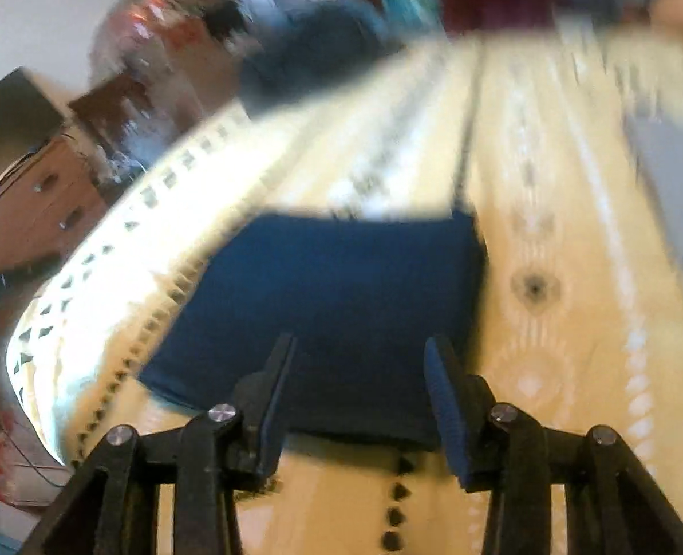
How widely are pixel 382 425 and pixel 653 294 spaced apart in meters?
0.267

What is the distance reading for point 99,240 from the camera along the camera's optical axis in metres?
0.692

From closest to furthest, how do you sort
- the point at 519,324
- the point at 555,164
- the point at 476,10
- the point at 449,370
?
the point at 449,370, the point at 519,324, the point at 555,164, the point at 476,10

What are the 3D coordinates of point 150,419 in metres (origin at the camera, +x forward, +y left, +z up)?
(0.301, 0.196, -0.146)

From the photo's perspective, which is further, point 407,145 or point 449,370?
point 407,145

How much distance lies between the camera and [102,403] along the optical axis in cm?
33.4

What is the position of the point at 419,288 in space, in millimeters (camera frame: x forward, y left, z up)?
(271, -61, -9)

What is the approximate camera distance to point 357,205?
45.7 cm

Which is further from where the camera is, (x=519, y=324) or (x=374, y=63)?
(x=374, y=63)

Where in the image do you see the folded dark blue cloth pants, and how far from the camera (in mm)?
(339, 310), 286 mm

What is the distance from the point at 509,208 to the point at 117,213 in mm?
873

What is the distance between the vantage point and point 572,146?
403 mm

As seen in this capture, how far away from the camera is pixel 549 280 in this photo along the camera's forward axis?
285mm

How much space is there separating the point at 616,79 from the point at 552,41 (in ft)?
1.620

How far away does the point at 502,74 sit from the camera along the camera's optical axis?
679mm

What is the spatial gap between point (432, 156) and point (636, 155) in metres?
0.313

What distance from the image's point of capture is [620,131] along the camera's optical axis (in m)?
0.387

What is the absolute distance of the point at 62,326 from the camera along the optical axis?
1.623ft
